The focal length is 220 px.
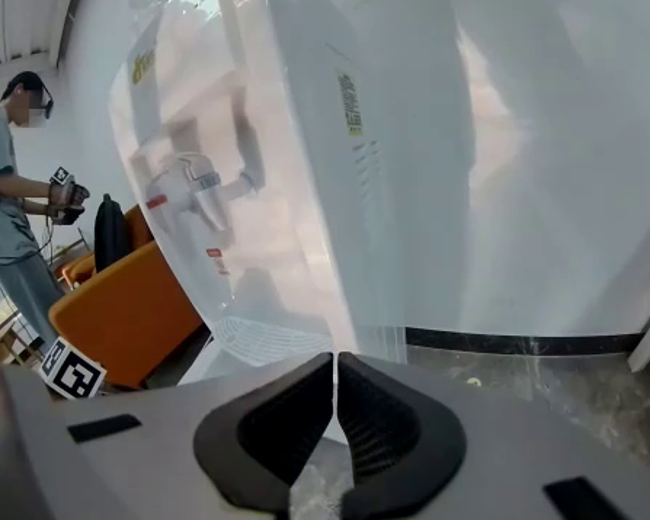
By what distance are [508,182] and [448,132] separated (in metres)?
0.15

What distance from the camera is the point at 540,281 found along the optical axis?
390 mm

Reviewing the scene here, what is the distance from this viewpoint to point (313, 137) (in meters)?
0.14

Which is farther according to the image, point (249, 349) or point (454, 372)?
point (454, 372)

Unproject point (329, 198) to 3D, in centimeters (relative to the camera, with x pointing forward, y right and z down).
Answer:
(15.6, 0.3, -4.5)

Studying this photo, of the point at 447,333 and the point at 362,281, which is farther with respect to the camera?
the point at 447,333

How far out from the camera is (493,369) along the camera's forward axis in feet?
1.71

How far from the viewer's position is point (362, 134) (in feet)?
0.77

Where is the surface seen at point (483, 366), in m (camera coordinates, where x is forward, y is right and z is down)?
(0.540, 0.474, 0.330)

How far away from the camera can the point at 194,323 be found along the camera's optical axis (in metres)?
0.84

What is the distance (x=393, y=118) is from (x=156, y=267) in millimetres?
877

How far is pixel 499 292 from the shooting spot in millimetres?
454

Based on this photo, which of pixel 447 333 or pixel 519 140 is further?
pixel 447 333

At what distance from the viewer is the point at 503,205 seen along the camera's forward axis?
0.35 m

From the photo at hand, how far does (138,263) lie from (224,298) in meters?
0.59

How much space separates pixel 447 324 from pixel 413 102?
0.57 metres

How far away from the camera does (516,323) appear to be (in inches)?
18.62

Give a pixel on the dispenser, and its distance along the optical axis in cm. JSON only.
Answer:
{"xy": [310, 147], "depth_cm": 13.2}
